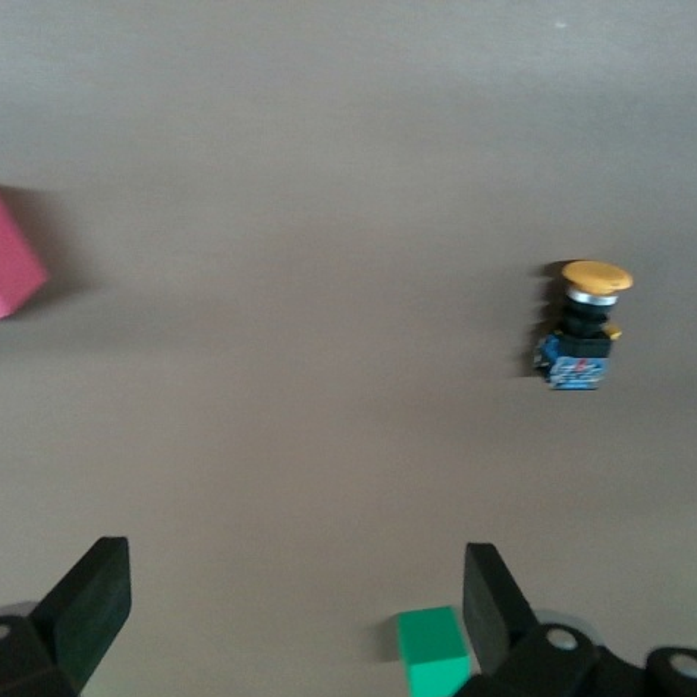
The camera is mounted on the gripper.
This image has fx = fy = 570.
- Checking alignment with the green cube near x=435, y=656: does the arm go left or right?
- Right, no doubt.
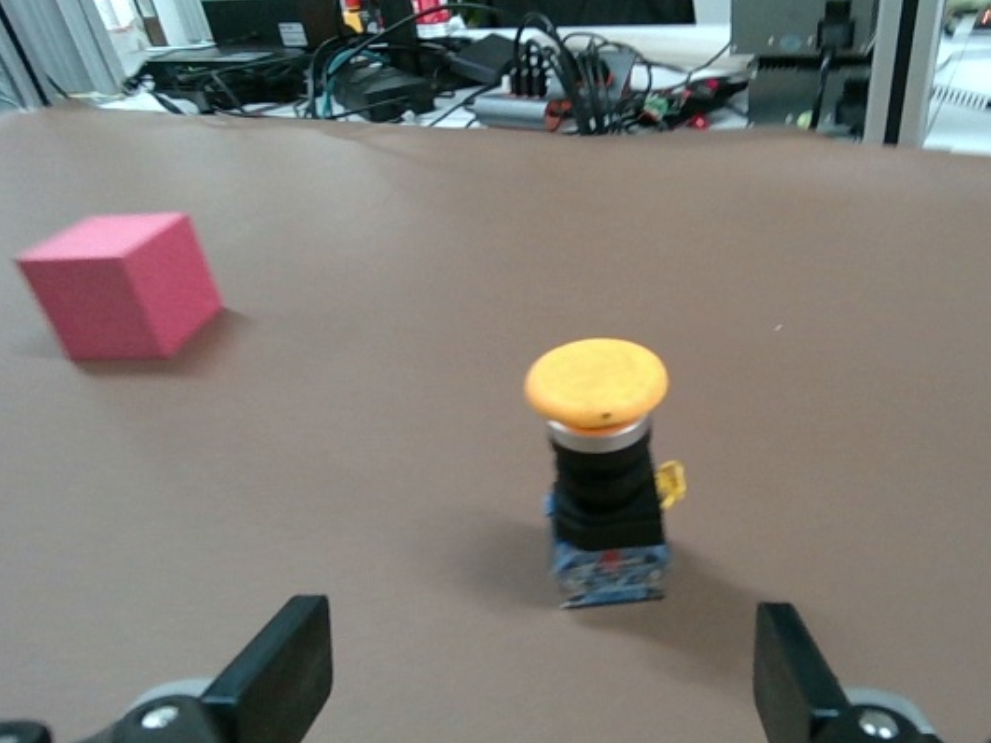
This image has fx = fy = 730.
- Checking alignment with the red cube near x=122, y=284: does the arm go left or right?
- Left, no doubt.
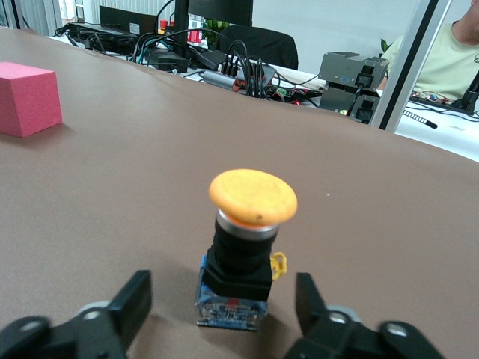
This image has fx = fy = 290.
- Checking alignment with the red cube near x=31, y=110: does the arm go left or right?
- Left, no doubt.
